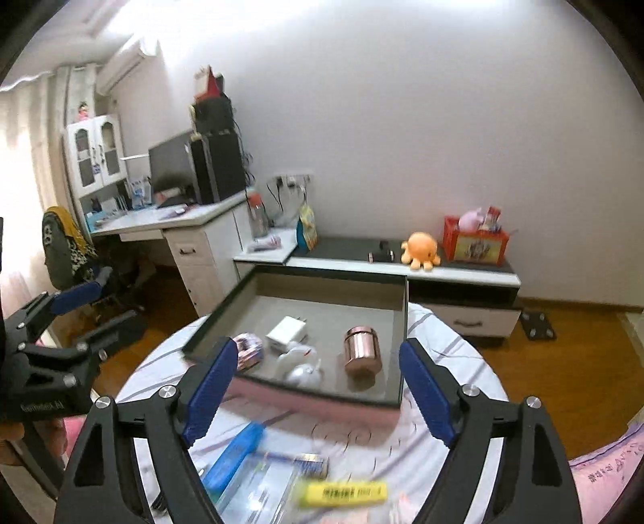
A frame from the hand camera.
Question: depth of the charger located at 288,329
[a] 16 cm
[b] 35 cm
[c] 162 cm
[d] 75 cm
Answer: b

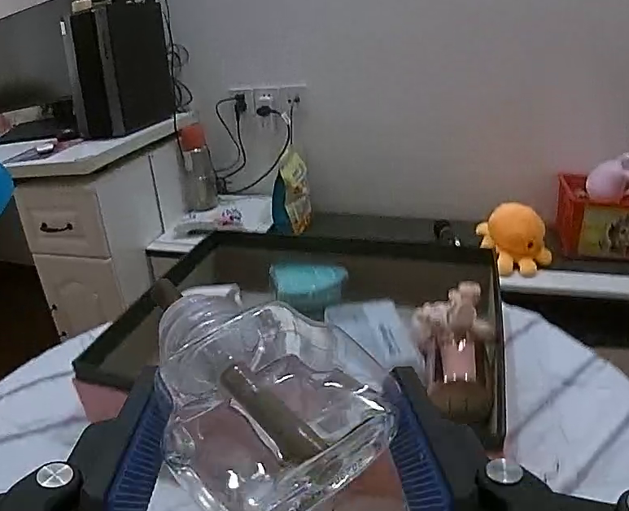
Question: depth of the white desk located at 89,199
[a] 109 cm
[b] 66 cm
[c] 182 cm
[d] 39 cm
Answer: a

